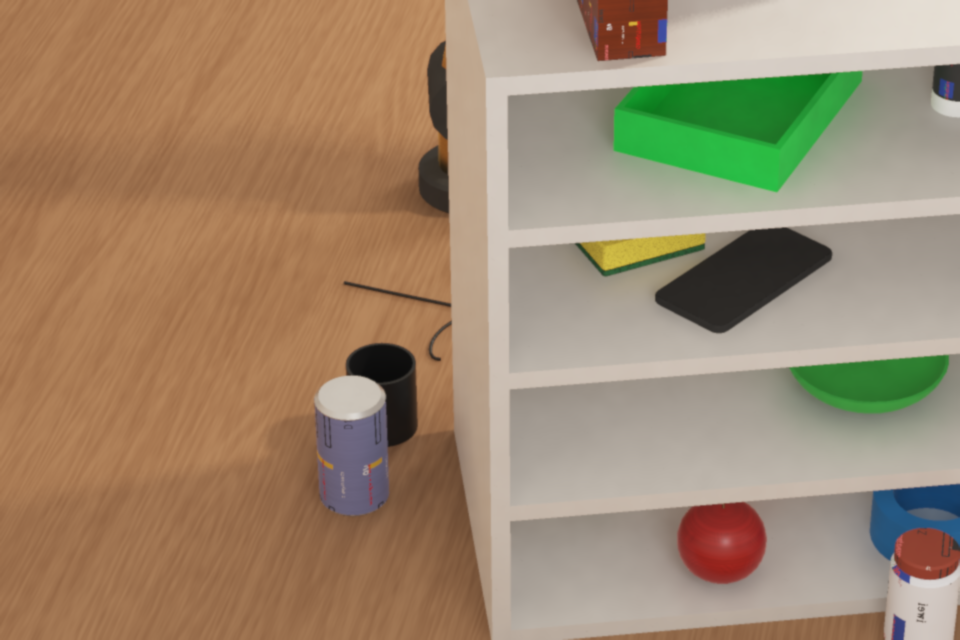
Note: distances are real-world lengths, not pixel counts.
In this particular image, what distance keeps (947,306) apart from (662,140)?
0.30m

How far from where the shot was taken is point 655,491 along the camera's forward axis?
7.938 ft

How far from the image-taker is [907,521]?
8.298 feet

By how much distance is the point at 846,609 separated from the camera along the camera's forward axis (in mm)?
2521

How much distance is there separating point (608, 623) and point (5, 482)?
0.61m

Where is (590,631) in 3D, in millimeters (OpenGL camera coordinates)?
(98, -277, -2500)

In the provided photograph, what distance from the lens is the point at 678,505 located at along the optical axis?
2.43 metres

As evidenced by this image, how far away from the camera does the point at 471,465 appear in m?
2.57

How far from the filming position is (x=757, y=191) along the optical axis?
7.486 ft

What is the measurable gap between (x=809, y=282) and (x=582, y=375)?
0.764 ft

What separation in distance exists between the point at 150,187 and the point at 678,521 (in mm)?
816

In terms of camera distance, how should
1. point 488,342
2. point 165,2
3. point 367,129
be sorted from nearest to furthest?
point 488,342, point 367,129, point 165,2

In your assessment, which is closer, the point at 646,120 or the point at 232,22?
the point at 646,120

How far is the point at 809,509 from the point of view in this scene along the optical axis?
8.594ft

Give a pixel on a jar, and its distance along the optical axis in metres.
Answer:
(923, 586), 2.420 metres

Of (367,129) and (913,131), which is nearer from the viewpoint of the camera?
(913,131)

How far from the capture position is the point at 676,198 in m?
2.27

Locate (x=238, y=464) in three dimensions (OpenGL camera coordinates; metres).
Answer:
(-0.233, -0.139, -2.710)
